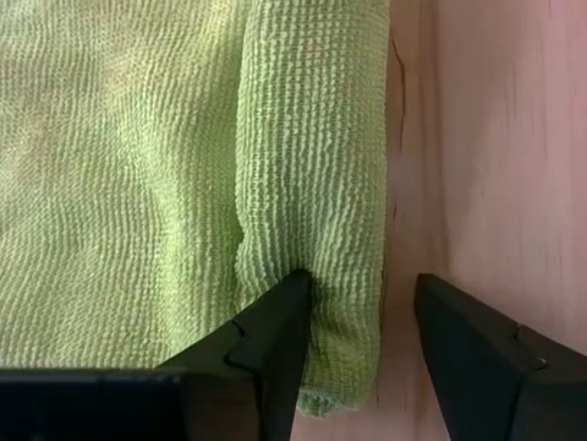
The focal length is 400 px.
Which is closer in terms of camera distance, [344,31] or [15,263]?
[344,31]

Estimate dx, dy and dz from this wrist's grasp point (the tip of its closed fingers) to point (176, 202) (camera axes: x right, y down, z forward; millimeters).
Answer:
(-53, -25, 4)

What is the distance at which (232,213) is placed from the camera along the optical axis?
11.1 centimetres

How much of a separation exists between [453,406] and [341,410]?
0.030m

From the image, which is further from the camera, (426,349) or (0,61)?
(0,61)

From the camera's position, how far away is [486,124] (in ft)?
0.332

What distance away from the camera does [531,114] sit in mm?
98

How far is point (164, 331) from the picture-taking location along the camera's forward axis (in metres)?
0.115

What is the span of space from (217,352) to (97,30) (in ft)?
0.362

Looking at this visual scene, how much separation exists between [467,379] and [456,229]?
0.137ft

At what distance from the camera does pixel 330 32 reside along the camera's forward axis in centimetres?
9.3

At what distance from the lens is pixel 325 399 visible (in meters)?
0.099

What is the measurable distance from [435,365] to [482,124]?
0.063m

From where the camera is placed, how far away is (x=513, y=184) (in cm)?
9.8

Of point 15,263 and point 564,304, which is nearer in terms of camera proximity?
point 564,304

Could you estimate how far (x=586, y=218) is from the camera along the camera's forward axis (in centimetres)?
9.3

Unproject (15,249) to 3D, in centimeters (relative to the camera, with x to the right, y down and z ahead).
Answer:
(-8.3, 0.9, 12.7)

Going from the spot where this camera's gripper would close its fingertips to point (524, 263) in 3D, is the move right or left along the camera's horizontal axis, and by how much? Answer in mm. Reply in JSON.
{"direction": "right", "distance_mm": 38}

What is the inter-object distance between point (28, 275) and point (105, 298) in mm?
25

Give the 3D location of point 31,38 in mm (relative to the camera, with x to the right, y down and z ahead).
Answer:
(-79, -55, 128)

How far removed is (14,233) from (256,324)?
9.5 cm

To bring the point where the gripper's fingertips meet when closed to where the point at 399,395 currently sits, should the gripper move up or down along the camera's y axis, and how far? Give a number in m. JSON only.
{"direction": "down", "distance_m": 0.027}

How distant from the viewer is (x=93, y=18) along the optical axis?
0.128 meters

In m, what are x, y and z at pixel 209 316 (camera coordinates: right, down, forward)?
(-0.022, 0.025, 0.107)

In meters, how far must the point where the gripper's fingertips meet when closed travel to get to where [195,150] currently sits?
0.061
